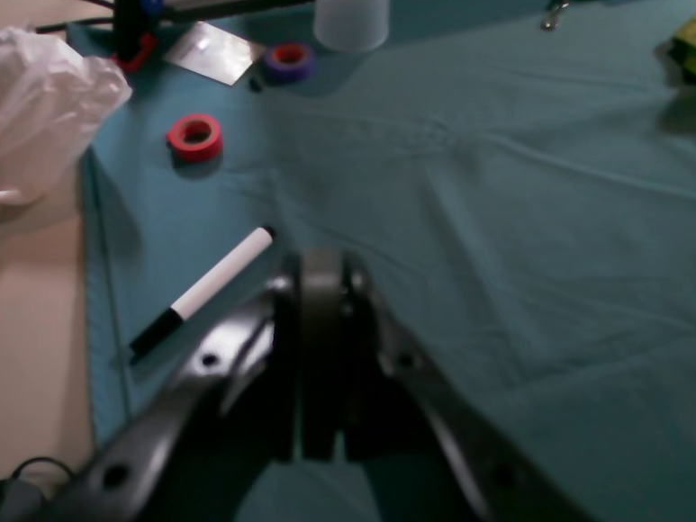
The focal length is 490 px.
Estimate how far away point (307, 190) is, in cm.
43.1
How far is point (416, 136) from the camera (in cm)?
46.2
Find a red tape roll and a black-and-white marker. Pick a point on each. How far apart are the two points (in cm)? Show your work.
Red tape roll: pixel (194, 136), depth ≈ 46.1 cm
Black-and-white marker: pixel (202, 290), depth ≈ 36.9 cm
Gap in the image plane ≈ 15.5 cm
Depth gap = 46.1 − 36.9 = 9.2 cm
Straight-line distance = √(gap in the image plane² + depth gap²) = √(15.5² + 9.2²) = 18.0 cm
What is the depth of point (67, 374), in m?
0.349
